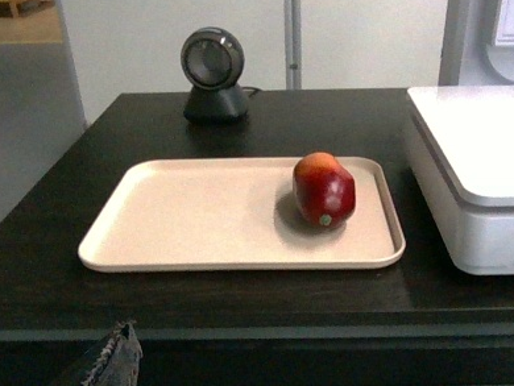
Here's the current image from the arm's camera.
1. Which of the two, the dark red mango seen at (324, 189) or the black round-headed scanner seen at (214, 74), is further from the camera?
I'd go with the black round-headed scanner.
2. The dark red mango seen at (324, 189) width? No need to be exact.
Approximately 6 centimeters.
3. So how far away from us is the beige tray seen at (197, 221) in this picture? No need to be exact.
Roughly 54 centimeters.
